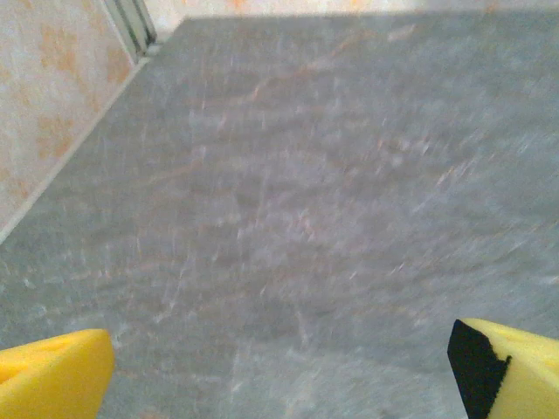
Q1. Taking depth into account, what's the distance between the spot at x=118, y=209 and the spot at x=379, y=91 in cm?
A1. 23.9 cm

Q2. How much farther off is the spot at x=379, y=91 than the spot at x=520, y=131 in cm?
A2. 5.0 cm

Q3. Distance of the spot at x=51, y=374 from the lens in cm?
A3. 7.1 cm

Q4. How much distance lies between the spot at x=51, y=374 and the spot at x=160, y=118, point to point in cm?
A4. 28.6 cm

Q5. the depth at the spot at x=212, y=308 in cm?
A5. 20.2 cm

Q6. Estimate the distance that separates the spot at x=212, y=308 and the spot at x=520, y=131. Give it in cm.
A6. 25.2 cm

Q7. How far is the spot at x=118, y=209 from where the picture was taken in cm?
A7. 26.1 cm

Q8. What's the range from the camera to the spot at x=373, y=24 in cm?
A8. 37.3 cm

